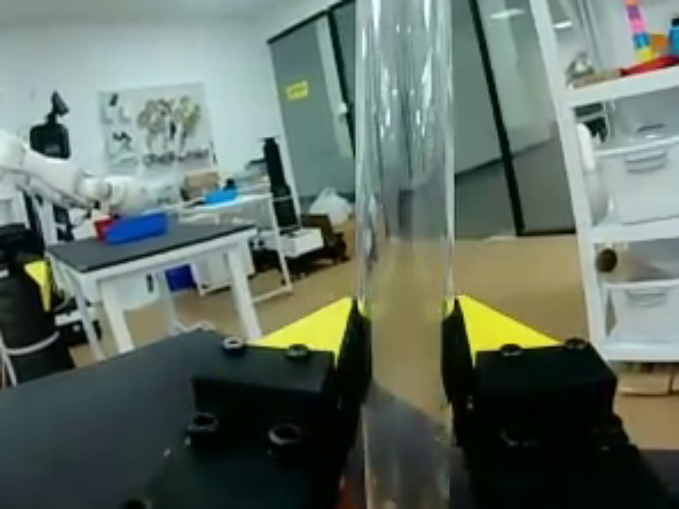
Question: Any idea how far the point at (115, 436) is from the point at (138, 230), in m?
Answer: From the point at (115, 436) to the point at (138, 230) it is 1.67 m.

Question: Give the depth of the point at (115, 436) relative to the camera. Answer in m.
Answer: As far as I can tell, the point at (115, 436) is 0.40 m from the camera.

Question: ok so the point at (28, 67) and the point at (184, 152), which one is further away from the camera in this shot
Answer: Of the point at (28, 67) and the point at (184, 152), the more remote from the camera is the point at (184, 152).

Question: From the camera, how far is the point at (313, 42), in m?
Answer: In camera coordinates, the point at (313, 42) has a depth of 4.47 m.

